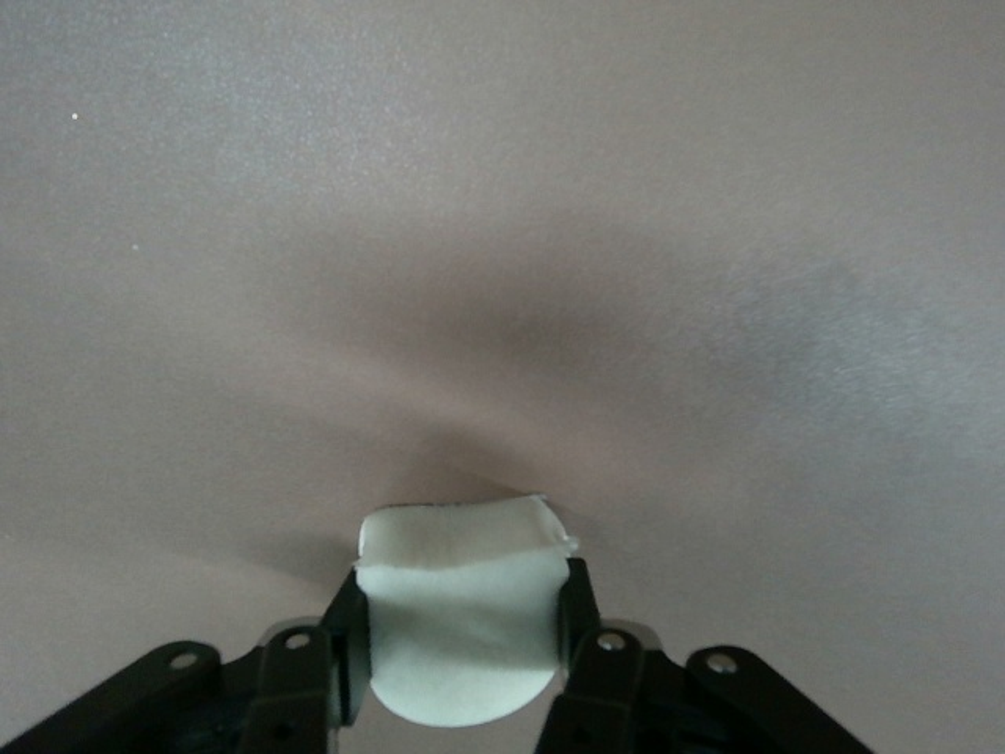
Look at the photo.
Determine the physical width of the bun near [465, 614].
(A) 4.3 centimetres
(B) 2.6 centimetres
(A)
